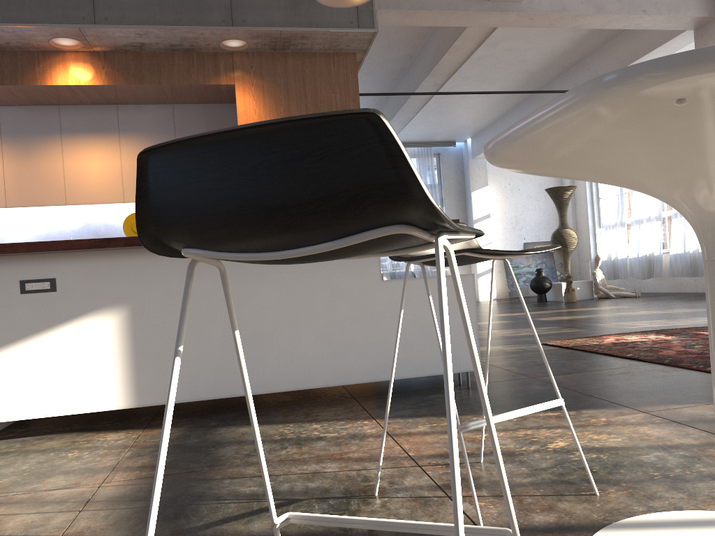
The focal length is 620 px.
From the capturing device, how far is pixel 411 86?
31.0ft

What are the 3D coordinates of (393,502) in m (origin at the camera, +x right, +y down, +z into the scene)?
(0.03, 0.65, 1.82)

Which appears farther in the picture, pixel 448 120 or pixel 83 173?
pixel 448 120

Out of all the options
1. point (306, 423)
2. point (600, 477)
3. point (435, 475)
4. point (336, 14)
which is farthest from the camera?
point (336, 14)

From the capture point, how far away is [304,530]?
1.66m

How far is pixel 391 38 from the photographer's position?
845 cm

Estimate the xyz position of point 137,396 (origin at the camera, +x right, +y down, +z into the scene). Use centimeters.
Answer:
(-125, 58, 312)

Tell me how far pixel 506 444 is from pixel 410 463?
41 centimetres

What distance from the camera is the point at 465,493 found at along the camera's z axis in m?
1.85

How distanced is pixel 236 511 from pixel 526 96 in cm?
1123

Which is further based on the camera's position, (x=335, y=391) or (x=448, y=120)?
(x=448, y=120)

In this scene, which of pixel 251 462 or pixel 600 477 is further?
pixel 251 462

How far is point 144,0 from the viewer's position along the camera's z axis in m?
4.70

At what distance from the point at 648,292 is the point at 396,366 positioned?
37.1ft

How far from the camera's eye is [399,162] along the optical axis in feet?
2.07

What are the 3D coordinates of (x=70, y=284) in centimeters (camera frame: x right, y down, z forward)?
(-155, 1, 307)

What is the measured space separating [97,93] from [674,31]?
6.82 metres

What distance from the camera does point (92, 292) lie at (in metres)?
3.09

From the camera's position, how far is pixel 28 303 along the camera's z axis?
9.93ft

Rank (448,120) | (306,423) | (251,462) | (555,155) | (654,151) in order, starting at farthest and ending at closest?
(448,120)
(306,423)
(251,462)
(555,155)
(654,151)

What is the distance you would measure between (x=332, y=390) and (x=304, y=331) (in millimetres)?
683

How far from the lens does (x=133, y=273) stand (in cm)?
313

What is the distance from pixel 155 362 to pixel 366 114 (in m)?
2.83
